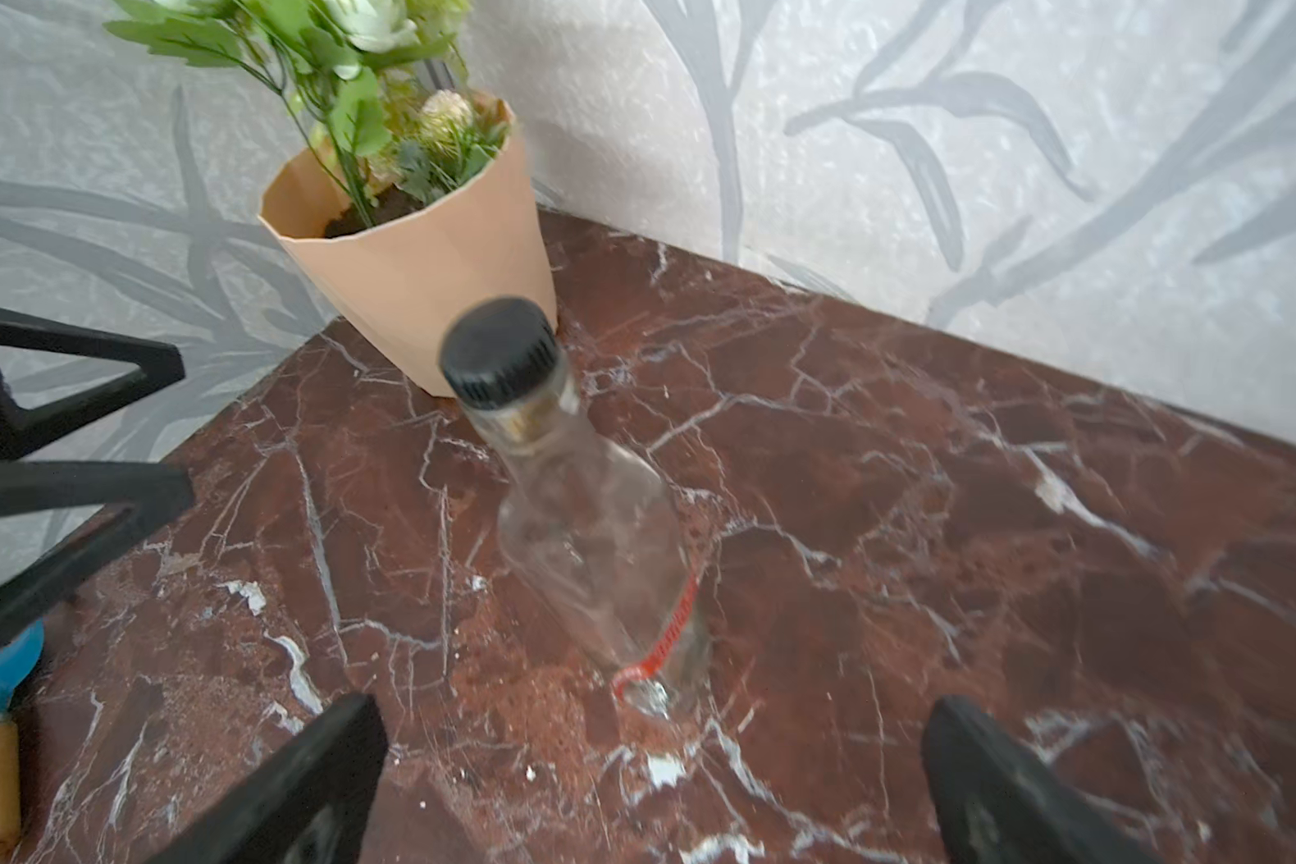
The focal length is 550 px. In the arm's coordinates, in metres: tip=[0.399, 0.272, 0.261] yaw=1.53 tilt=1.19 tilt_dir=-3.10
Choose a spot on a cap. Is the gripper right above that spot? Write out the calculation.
Cap: at (499, 350)
Going straight down, the gripper lands at: (744, 854)
Error right in the picture ≈ -0.034 m
Error up in the picture ≈ 0.071 m
Picture right, in the arm's axes = (cos(yaw), sin(yaw)) = (cos(1.53), sin(1.53)) = (0.041, 0.999)
Picture up, in the arm's axes = (-sin(yaw), cos(yaw)) = (-0.999, 0.041)
Move = error right * picture right + error up * picture up = -0.034 * (0.041, 0.999) + 0.071 * (-0.999, 0.041) = (-0.072, -0.031) m
New position = tip + move = (0.399, 0.272) + (-0.072, -0.031) = (0.327, 0.241) m
Length of the move = sqrt((-0.072)^2 + (-0.031)^2) = 0.078 m
Lined up (within 0.02 m)? 0.078 >= 0.02, so no
